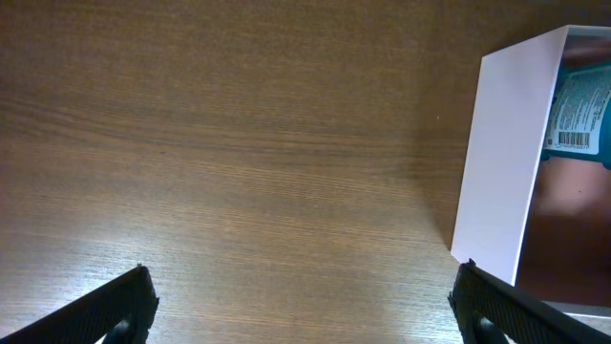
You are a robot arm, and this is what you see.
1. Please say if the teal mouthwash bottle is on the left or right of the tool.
Right for the teal mouthwash bottle.
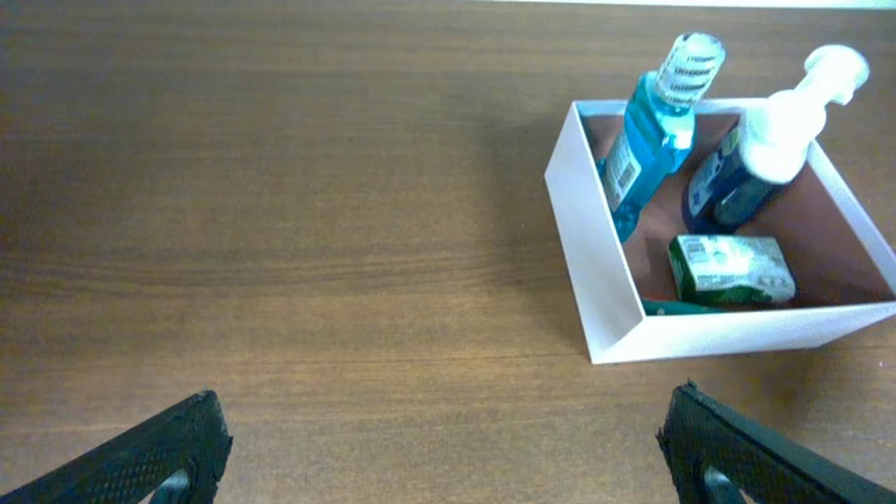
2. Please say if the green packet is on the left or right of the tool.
Right for the green packet.
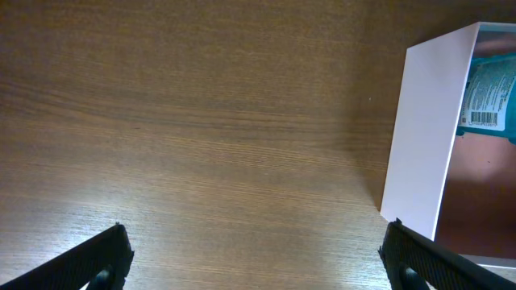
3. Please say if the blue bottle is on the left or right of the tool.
Right for the blue bottle.
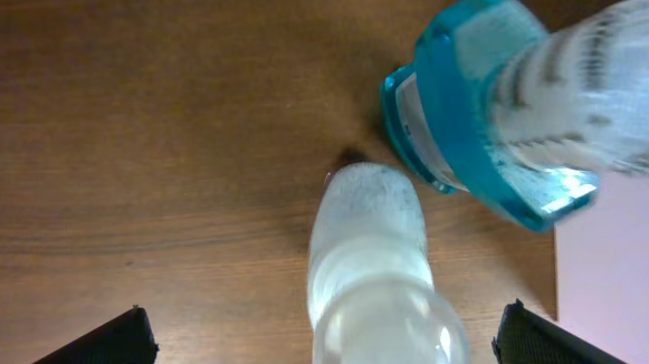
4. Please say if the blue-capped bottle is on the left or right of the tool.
Right for the blue-capped bottle.
